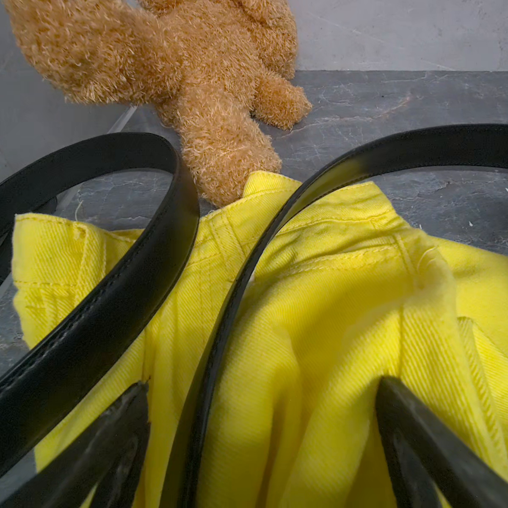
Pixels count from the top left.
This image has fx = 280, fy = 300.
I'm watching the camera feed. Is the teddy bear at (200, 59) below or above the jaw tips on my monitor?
above
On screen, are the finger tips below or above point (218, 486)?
above
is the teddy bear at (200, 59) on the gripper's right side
no
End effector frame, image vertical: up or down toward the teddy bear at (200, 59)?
up
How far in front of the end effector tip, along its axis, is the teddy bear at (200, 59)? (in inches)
9.0
